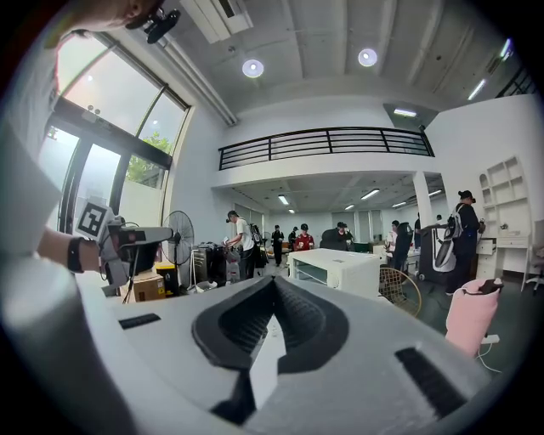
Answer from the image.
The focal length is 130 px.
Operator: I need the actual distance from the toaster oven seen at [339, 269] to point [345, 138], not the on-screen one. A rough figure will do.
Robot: 353 centimeters.
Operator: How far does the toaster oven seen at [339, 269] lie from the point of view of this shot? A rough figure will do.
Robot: 40 centimeters.
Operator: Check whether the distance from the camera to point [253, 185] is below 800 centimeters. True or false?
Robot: True.
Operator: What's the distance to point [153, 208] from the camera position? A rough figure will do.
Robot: 222 centimeters.
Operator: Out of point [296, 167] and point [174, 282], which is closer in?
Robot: Point [174, 282].
